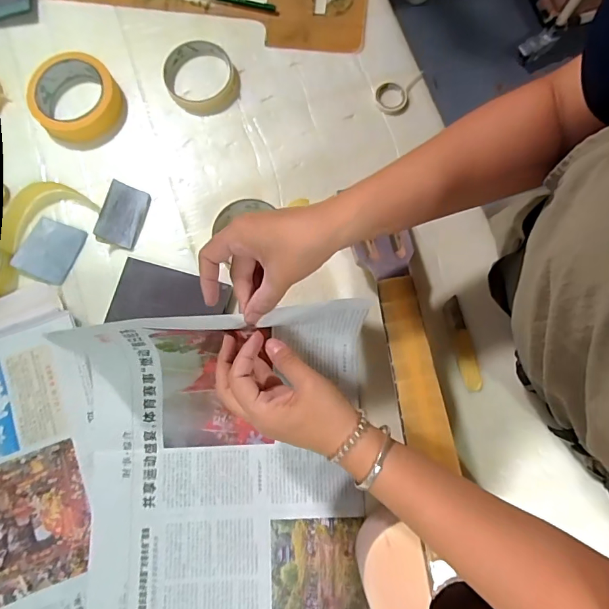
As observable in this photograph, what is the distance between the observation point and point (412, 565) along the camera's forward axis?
35.1 centimetres

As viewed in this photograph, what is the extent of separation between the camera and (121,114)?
0.504 meters

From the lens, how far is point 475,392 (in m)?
0.444

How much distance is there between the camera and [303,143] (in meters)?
0.502

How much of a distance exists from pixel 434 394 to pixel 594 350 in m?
0.177

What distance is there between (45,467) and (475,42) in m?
1.570

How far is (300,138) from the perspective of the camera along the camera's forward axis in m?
0.503

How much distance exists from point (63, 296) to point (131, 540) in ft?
0.871

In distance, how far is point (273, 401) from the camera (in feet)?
1.054

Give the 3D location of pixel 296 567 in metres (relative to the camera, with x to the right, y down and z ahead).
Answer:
(-0.008, 0.259, 0.415)

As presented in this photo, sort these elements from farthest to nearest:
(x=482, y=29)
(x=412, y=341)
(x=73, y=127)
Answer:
(x=482, y=29), (x=73, y=127), (x=412, y=341)

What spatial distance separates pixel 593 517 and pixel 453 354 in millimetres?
207

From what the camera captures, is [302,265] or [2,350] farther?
[2,350]

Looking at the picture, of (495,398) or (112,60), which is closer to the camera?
(495,398)

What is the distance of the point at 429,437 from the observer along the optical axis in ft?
1.235

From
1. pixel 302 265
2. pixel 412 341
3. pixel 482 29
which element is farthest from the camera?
pixel 482 29

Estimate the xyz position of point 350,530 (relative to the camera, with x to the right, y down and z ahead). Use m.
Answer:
(0.046, 0.225, 0.421)

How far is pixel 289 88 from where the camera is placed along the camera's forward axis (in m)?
0.513

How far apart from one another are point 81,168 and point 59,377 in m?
0.242

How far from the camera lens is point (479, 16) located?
4.264ft

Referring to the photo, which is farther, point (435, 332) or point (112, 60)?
point (112, 60)

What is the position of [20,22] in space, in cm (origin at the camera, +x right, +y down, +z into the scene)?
(-35.4, -35.1, 52.7)

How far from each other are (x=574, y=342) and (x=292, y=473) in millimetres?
293
